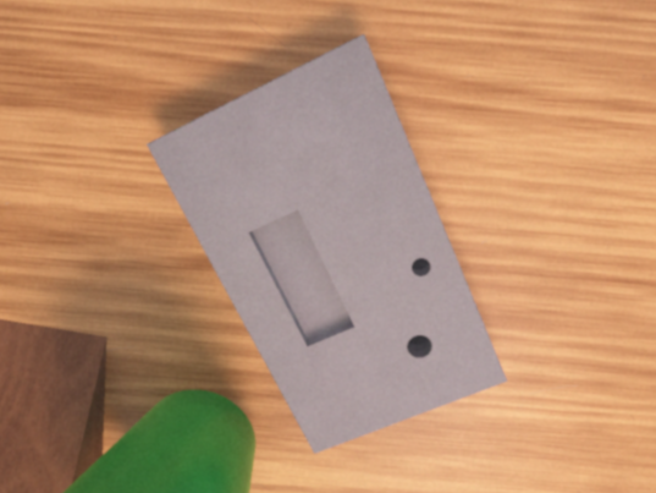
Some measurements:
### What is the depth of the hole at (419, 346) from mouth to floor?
0.6 in

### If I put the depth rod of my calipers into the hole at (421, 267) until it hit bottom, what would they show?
0.4 in

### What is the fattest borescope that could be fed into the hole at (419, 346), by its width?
0.4 in

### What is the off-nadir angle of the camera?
14°

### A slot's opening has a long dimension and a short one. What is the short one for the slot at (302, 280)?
0.9 in

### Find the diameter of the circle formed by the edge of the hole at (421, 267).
0.3 in

